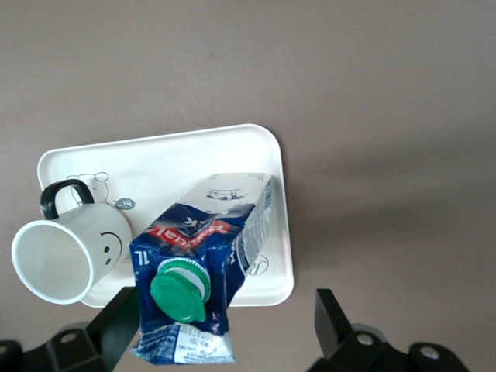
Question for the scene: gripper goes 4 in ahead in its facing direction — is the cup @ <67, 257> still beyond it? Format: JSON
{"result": true}
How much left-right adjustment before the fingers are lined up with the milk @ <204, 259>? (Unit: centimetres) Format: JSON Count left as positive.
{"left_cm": 1.4}
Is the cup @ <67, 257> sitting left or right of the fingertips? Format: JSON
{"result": "left"}
